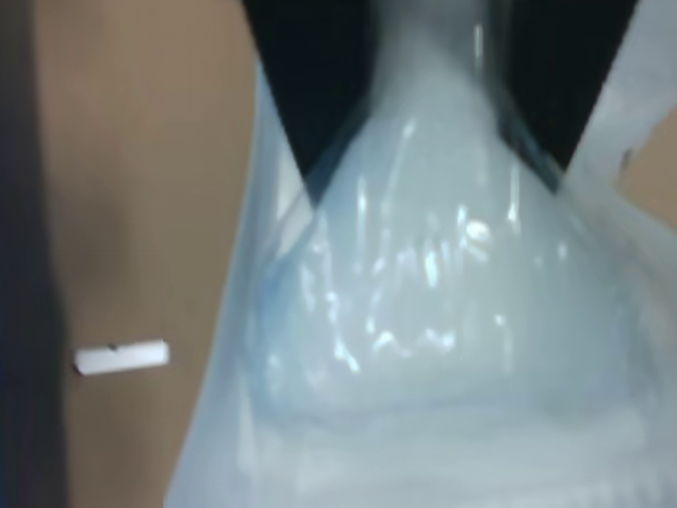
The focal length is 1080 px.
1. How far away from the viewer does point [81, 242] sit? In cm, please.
34.2
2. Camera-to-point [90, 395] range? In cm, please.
32.6
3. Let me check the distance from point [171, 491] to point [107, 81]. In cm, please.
13.7
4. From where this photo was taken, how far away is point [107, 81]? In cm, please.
36.1
